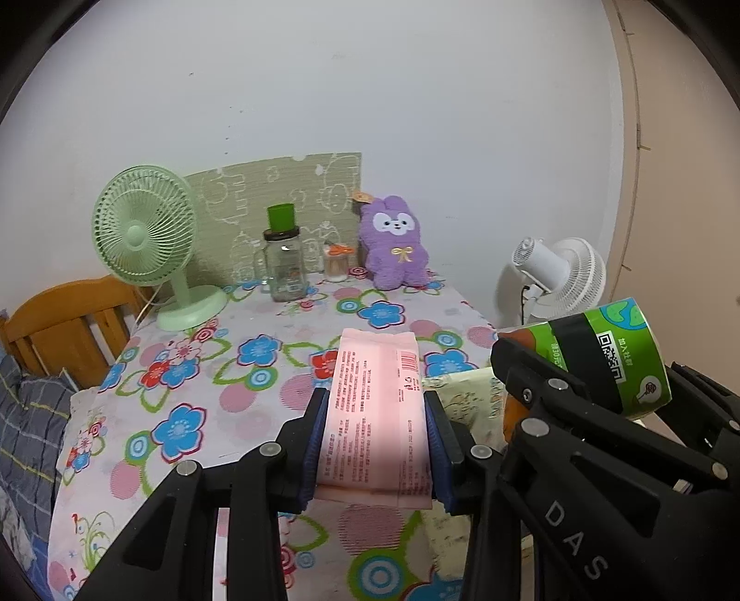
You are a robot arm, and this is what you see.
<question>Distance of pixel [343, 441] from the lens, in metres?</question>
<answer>around 0.094 metres</answer>
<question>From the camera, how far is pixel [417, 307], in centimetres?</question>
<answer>around 53.1 centimetres</answer>
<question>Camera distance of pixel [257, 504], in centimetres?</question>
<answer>around 5.4 centimetres</answer>
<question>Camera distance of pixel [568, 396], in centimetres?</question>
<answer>around 6.6 centimetres</answer>
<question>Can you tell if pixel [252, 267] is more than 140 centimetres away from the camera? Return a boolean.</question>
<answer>false</answer>
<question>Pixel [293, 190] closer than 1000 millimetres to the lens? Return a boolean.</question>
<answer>true</answer>
